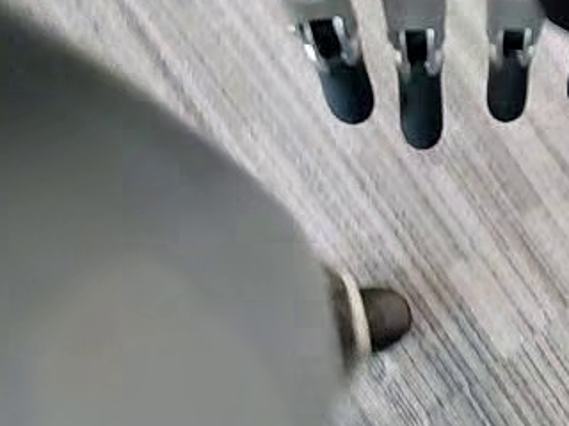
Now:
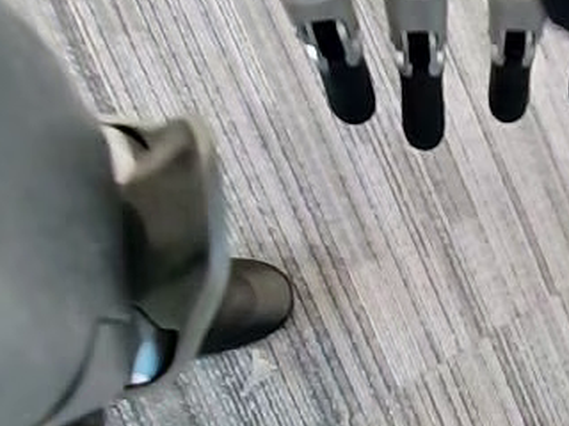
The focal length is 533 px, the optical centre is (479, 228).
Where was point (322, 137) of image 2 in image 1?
[403, 167]
